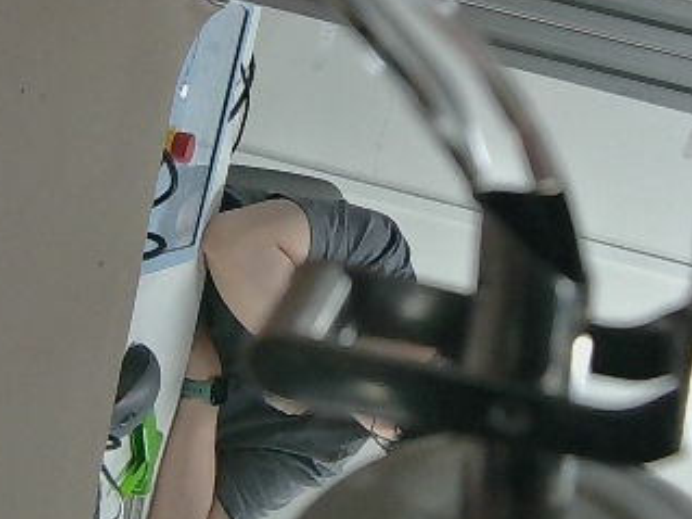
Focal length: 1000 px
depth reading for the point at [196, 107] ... 0.962 metres
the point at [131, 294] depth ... 0.639 metres
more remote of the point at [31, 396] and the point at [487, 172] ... the point at [31, 396]
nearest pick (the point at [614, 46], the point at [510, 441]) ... the point at [510, 441]
